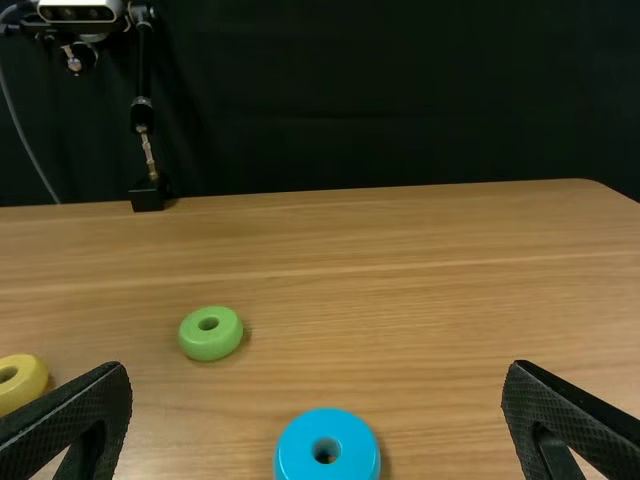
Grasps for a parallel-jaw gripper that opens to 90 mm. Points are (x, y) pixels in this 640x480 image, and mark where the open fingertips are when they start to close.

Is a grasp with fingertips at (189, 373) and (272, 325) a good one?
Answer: No

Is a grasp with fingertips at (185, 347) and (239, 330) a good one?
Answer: No

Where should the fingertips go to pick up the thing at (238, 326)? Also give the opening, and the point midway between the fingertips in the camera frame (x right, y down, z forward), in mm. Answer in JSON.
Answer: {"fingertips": [[167, 351], [255, 327]], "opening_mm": 74, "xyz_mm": [-86, 83, 331]}

